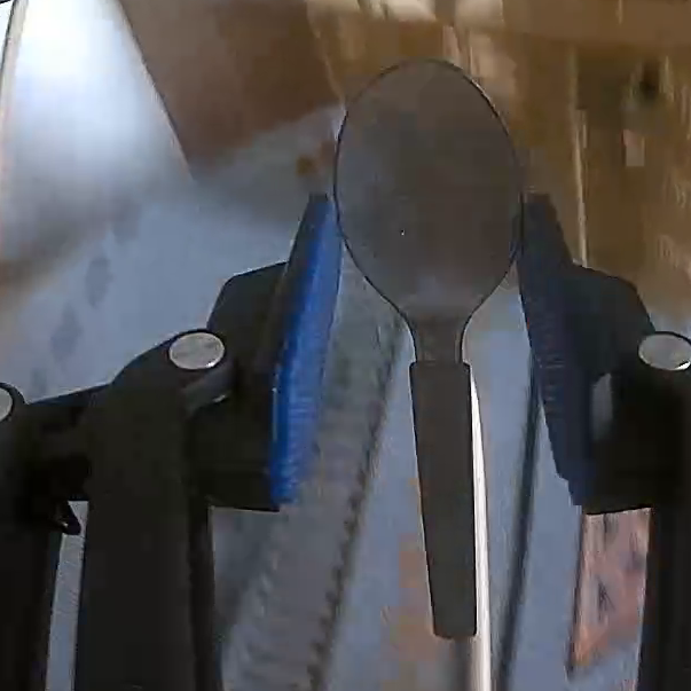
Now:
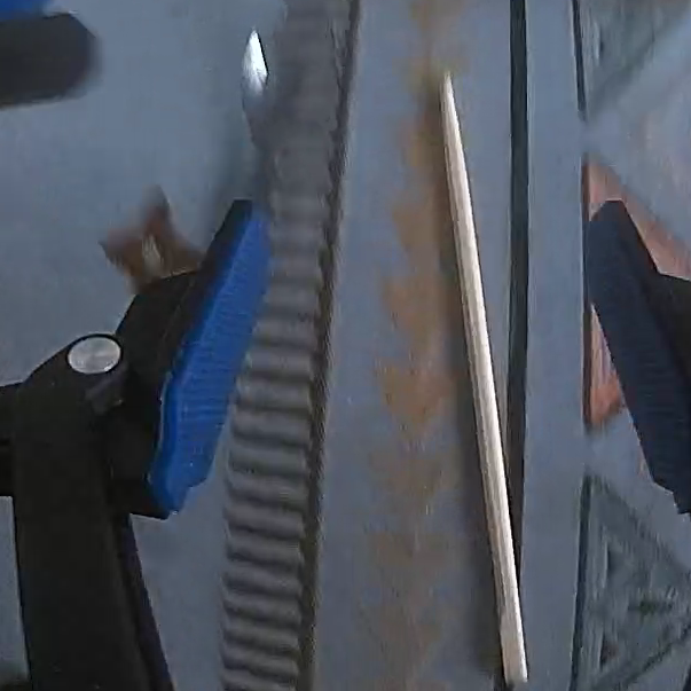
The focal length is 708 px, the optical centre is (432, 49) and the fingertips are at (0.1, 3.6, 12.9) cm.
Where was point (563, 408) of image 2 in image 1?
[549, 658]
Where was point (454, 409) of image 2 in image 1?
[451, 653]
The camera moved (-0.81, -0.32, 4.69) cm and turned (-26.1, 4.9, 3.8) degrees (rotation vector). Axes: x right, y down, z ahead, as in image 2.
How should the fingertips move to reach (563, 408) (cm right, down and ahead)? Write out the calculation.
Match in image 1: (549, 658)
Lens distortion: too large to triangulate
Depth by eye ≈ 18.7 cm
Right of the camera ≈ 3.8 cm
Down from the camera ≈ 10.6 cm
Offset = (right, down, depth) - fingertips = (3.8, 10.6, 18.7) - (0.1, 3.6, 12.9) = (3.7, 7.0, 5.8) cm
If I closed now, would that point be between the fingertips? no
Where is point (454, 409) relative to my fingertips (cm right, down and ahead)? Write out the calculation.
Match in image 1: (451, 653)
Lens distortion: too large to triangulate
Depth by eye ≈ 19.1 cm
Right of the camera ≈ 0.6 cm
Down from the camera ≈ 10.7 cm
Offset = (right, down, depth) - fingertips = (0.6, 10.7, 19.1) - (0.1, 3.6, 12.9) = (0.5, 7.1, 6.2) cm
If I closed now, would that point be between the fingertips? no
